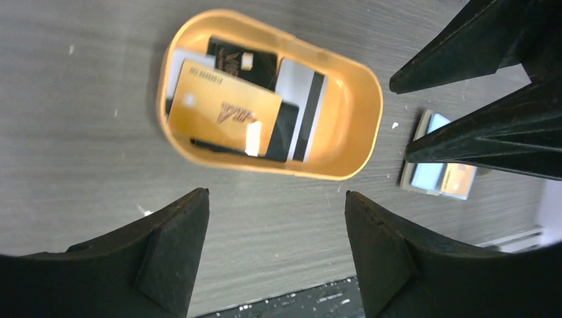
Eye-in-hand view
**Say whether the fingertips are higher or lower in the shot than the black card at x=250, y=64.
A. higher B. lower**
B

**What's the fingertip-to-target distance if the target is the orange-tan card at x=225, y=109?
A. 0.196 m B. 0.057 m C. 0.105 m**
C

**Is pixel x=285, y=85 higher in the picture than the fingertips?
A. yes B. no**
A

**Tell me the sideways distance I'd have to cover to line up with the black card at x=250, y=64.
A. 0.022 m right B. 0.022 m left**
B

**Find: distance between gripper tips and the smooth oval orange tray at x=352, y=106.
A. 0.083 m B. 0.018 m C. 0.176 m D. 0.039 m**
C

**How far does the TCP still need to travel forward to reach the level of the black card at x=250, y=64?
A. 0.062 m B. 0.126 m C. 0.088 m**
B

